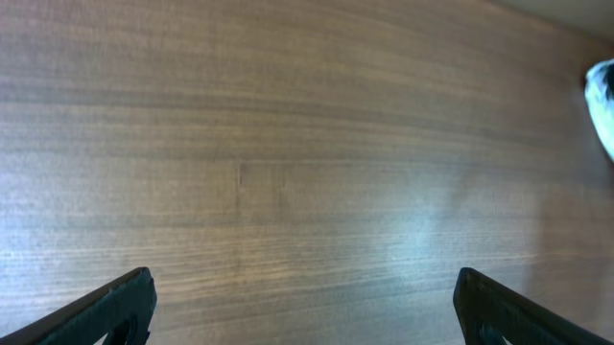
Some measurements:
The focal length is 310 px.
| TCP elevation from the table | 6.0 inches. |
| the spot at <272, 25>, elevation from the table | 0.0 inches. |
